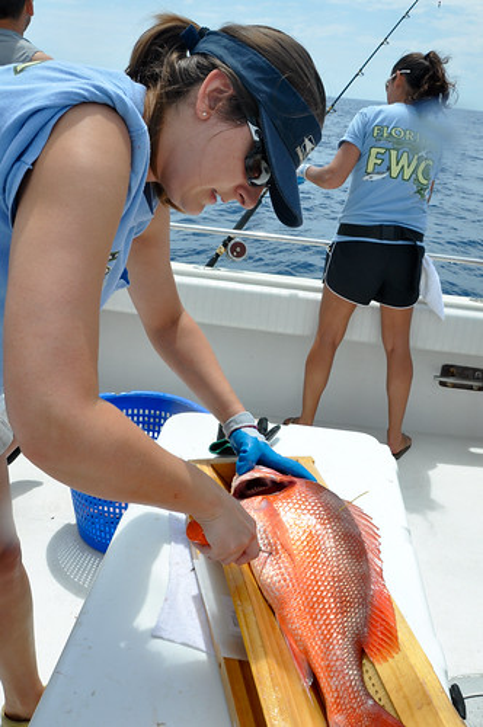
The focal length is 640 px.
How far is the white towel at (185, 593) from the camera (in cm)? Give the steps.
Endpoints: (169, 514), (197, 650)
Physical size ≈ 28.9 cm
Size in the image = √((197 - 169)² + (650 - 514)²) = 139 px
Distance from the camera = focal length · physical size / size in the image = 640 · 28.9 / 139 = 133.1 cm
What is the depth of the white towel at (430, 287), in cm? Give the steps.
Endpoints: (427, 254), (434, 314)
Physical size ≈ 35.0 cm
Size in the image = √((434 - 427)² + (314 - 254)²) = 60 px
Distance from the camera = focal length · physical size / size in the image = 640 · 35.0 / 60 = 373.3 cm
